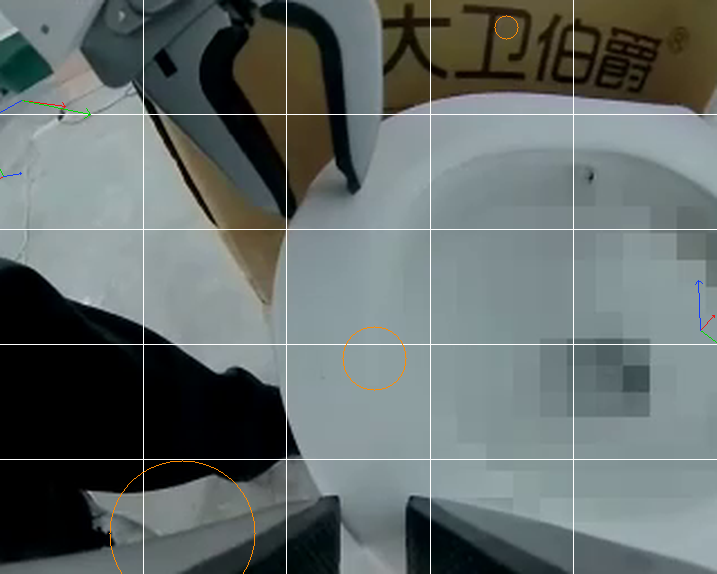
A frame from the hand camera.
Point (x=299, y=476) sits 48.6cm from the camera.
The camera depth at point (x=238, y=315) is 67.5cm.
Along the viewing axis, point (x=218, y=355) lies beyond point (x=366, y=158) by 46.9cm.
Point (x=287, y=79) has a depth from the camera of 31.9cm.
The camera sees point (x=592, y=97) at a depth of 34.2cm.
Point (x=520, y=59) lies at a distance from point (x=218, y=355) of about 66.9cm.
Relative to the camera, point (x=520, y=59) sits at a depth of 31.4cm.
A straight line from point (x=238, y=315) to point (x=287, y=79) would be 47.6cm long.
